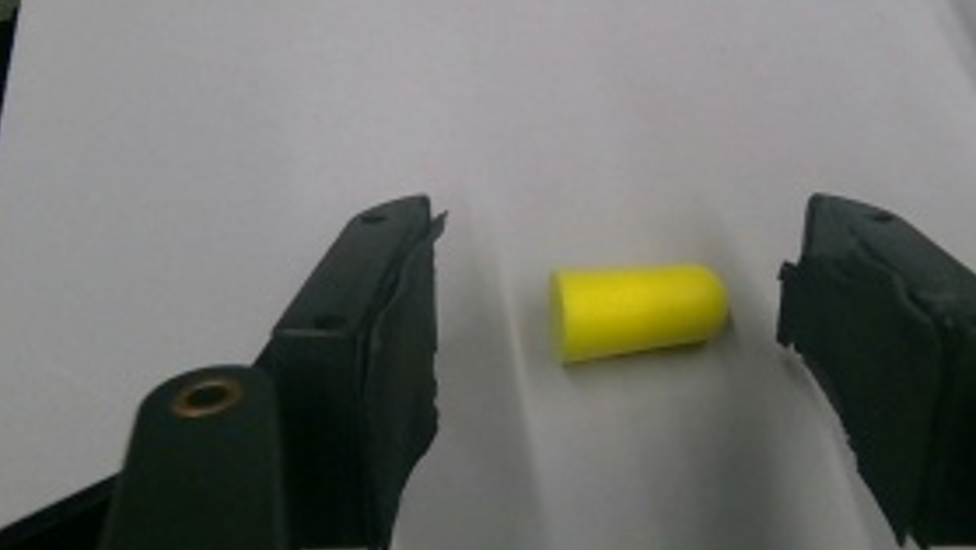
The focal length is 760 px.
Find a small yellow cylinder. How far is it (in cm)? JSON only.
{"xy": [627, 310], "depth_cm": 10.1}
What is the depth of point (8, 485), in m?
0.098
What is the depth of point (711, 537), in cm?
9.8
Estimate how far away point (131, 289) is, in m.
0.111
